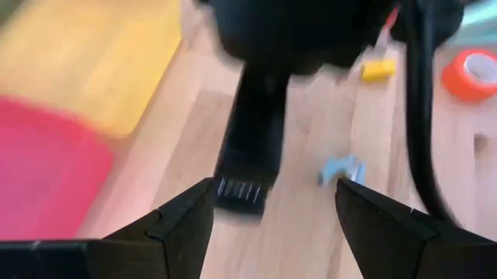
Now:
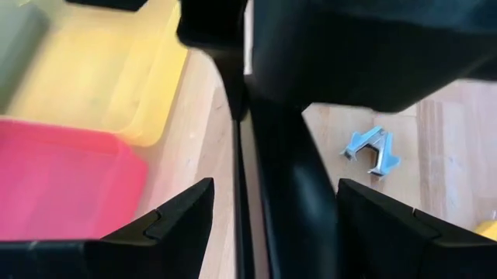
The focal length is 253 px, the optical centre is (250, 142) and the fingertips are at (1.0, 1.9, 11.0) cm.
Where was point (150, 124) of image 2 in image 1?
[124, 115]
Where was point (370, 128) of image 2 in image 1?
[345, 156]
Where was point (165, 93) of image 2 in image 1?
[146, 86]
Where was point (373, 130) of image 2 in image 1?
[349, 159]
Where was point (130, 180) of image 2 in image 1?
[92, 171]
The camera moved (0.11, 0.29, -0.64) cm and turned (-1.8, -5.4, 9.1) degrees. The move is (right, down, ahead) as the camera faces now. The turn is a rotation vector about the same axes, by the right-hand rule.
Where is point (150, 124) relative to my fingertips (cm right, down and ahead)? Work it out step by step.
In image 1: (124, 115)
Lens distortion: small
With the camera's turn undone = (124, 115) rotated by (1.8, 5.4, -9.1) degrees = (149, 126)
Parallax in y = 126 - 124 = 2 px, too small to triangulate
Estimated depth ≈ 27.6 cm
Right of the camera = (x - centre x) * depth / focal length = (150 - 250) * 27.6 / 253 = -10.9 cm
Down from the camera = (y - centre y) * depth / focal length = (124 - 142) * 27.6 / 253 = -2.0 cm
Offset = (right, down, depth) - fingertips = (-10.9, -2.0, 27.6) - (1.0, 1.9, 11.0) = (-11.9, -3.9, 16.6) cm
If I closed now, would that point be between the fingertips? no
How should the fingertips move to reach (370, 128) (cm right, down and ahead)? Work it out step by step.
In image 1: (345, 156)
Lens distortion: small
With the camera's turn undone = (345, 156) rotated by (1.8, 5.4, -9.1) degrees = (374, 131)
Parallax in x = 374 - 370 = 4 px, too small to triangulate
Estimated depth ≈ 27.8 cm
Right of the camera = (x - centre x) * depth / focal length = (370 - 250) * 27.8 / 253 = 13.2 cm
Down from the camera = (y - centre y) * depth / focal length = (128 - 142) * 27.8 / 253 = -1.5 cm
Offset = (right, down, depth) - fingertips = (13.2, -1.5, 27.8) - (1.0, 1.9, 11.0) = (12.2, -3.4, 16.8) cm
If I closed now, would that point be between the fingertips? no
